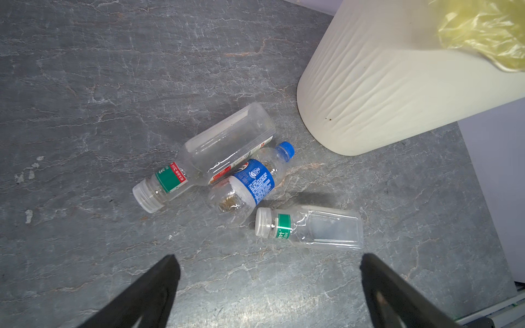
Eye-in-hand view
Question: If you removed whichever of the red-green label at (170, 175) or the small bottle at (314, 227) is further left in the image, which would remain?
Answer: the small bottle

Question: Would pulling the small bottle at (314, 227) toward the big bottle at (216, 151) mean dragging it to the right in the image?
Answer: no

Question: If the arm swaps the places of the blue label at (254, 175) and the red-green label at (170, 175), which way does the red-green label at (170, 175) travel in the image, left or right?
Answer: right

